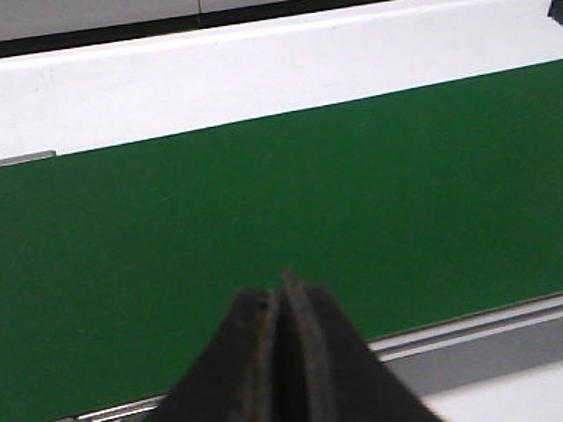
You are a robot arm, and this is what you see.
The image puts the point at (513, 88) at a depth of 41 cm.
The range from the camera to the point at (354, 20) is 56 cm.
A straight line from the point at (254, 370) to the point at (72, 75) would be 47 cm long.
